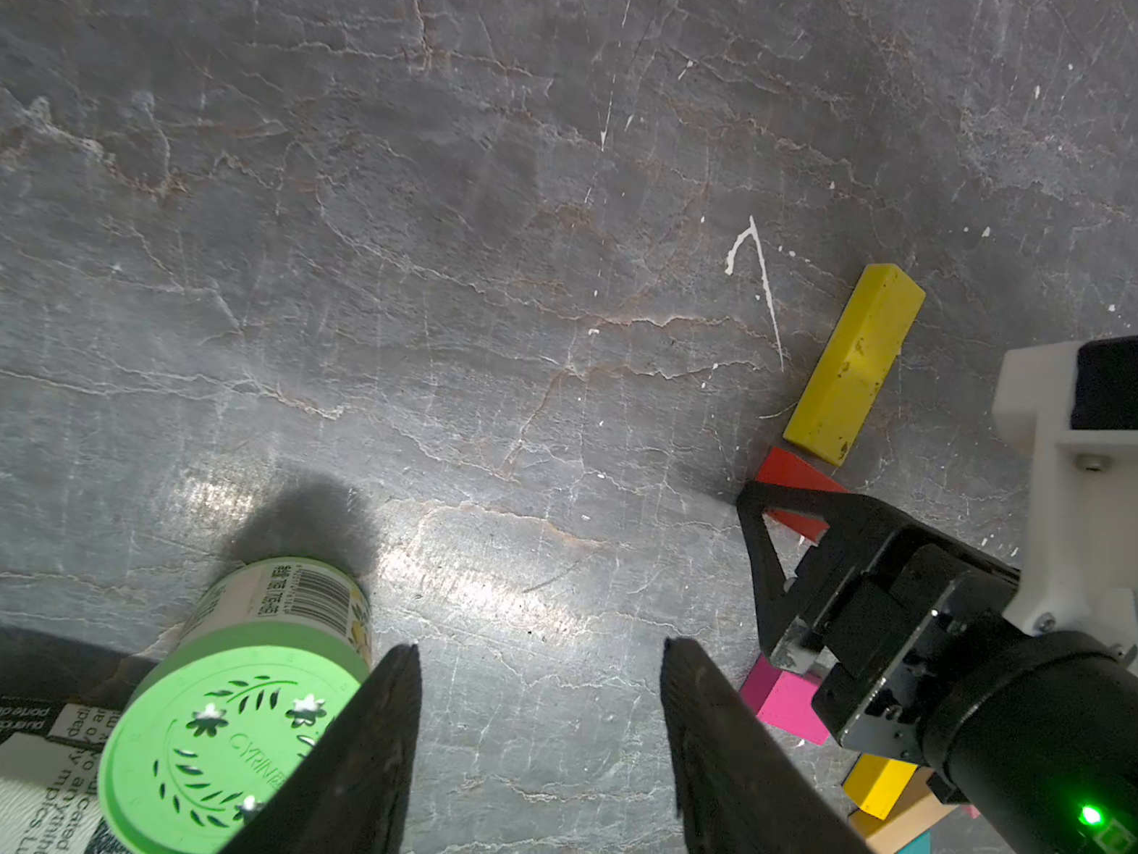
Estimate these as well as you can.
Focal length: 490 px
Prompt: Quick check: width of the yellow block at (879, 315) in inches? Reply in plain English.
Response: 1.2 inches

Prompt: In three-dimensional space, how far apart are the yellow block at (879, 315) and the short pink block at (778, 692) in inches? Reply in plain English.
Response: I get 7.2 inches.

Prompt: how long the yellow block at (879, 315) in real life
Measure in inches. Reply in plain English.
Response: 3.5 inches or so.

